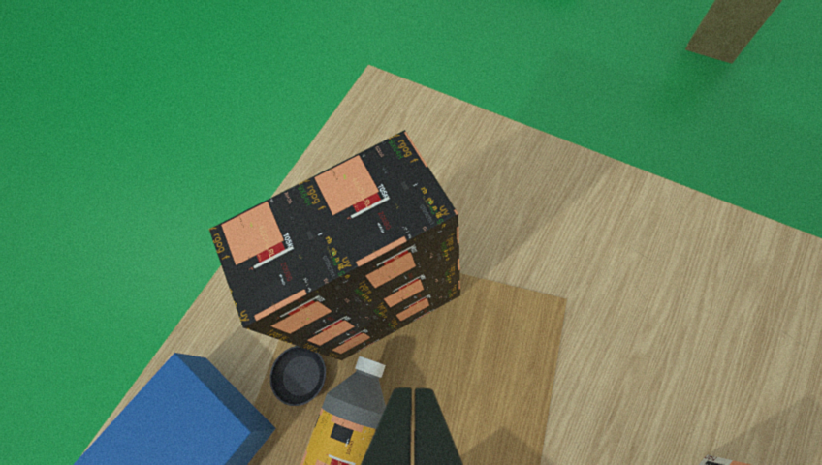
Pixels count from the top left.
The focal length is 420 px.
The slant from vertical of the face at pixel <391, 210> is 90°.
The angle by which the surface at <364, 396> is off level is 41°.
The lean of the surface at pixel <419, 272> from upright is 0°.
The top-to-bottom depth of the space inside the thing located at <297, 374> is 0.5 inches.
